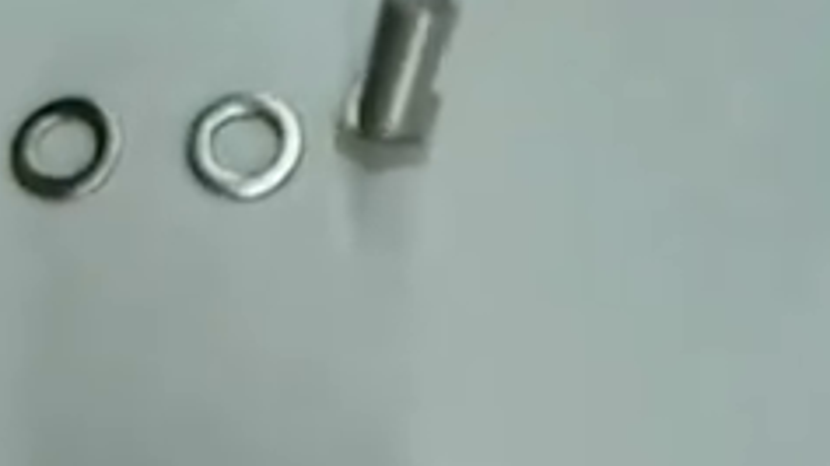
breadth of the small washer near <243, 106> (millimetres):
34
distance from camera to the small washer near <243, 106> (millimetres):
223
